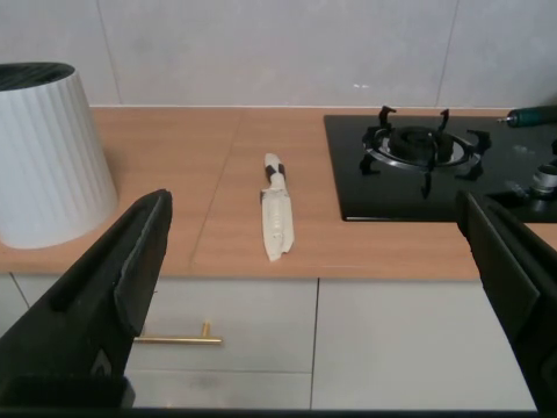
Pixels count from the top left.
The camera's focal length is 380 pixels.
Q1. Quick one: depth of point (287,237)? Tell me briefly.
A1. The depth is 49.1 cm.

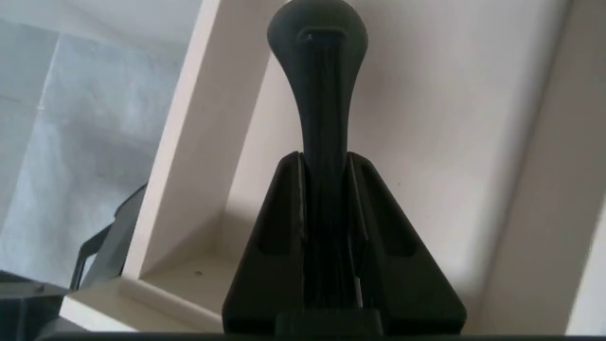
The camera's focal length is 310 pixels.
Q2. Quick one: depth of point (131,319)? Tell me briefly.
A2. The depth is 26.5 cm.

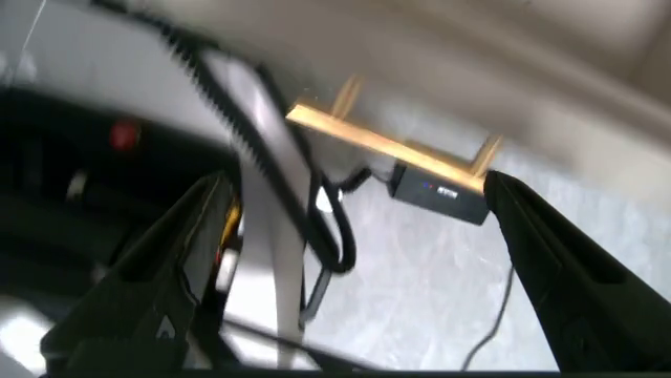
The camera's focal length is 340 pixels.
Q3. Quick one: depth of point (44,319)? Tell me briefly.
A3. The depth is 24.1 cm.

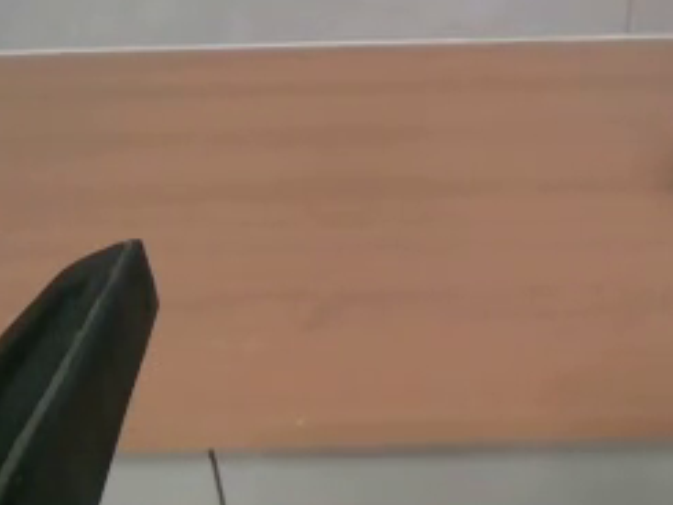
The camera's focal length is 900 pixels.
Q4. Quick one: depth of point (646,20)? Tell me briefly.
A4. The depth is 91.8 cm.

